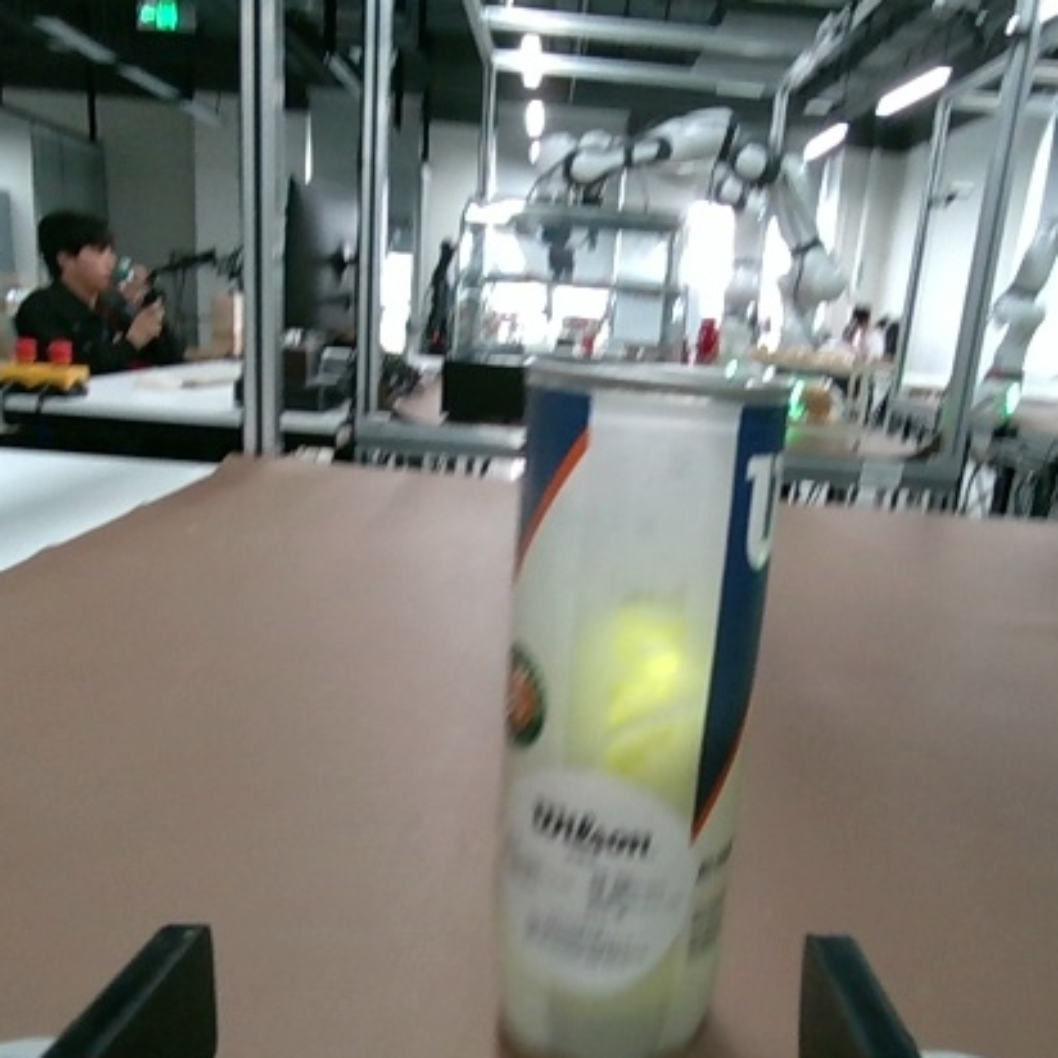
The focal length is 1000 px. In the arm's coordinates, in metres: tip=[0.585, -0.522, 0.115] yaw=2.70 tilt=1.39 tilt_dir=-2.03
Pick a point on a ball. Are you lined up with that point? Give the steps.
Ball: at (620, 692)
Going straight down, the gripper lands: below the image
Gap right in the image ~ 0.023 m
Gap up in the image ~ 0.110 m
Image right, in the arm's axes = (cos(yaw), sin(yaw)) = (cos(2.70), sin(2.70)) = (-0.904, 0.427)
Image up, in the arm's axes = (-sin(yaw), cos(yaw)) = (-0.427, -0.904)
Move = gap right * image right + gap up * image up = 0.023 * (-0.904, 0.427) + 0.110 * (-0.427, -0.904) = (-0.068, -0.090) m
Goal = tip + move = (0.585, -0.522) + (-0.068, -0.090) = (0.517, -0.612) m
Length of the move = sqrt((-0.068)**2 + (-0.090)**2) = 0.113 m
Lined up (within 0.02 m)? 0.113 >= 0.02, so no
